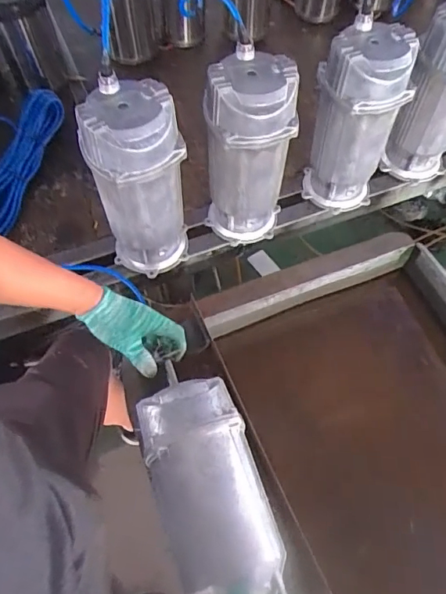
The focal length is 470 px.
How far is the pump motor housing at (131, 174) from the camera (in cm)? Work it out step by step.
Endpoints: (113, 71), (167, 271)
True size ≈ 32.1 cm
Size in pixels = sqrt((167 - 113)^2 + (271 - 71)^2) = 207 px
Distance = focal length * true size / size in pixels = 470 * 32.1 / 207 = 72.9 cm
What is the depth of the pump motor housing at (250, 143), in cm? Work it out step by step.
Endpoints: (250, 43), (250, 241)
True size ≈ 32.3 cm
Size in pixels = 241 - 43 = 198 px
Distance = focal length * true size / size in pixels = 470 * 32.3 / 198 = 76.7 cm
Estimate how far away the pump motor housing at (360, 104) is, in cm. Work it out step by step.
Endpoints: (398, 23), (313, 203)
True size ≈ 34.1 cm
Size in pixels = sqrt((398 - 313)^2 + (203 - 23)^2) = 199 px
Distance = focal length * true size / size in pixels = 470 * 34.1 / 199 = 80.5 cm
